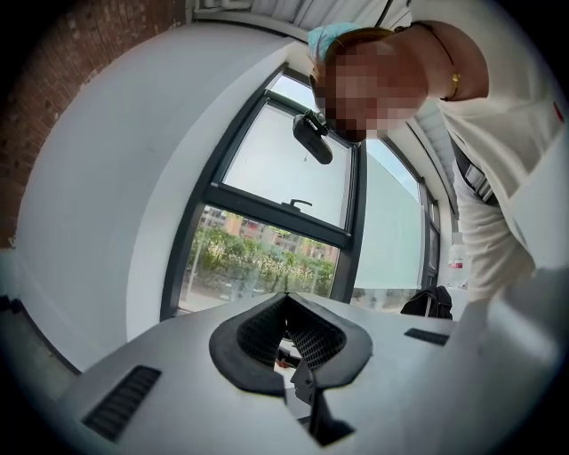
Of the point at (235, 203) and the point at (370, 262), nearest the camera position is the point at (235, 203).
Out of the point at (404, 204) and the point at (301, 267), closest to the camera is the point at (301, 267).
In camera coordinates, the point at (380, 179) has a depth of 115.1cm.
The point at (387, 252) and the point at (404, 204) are 74.8cm apart.
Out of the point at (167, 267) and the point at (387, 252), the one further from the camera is the point at (387, 252).
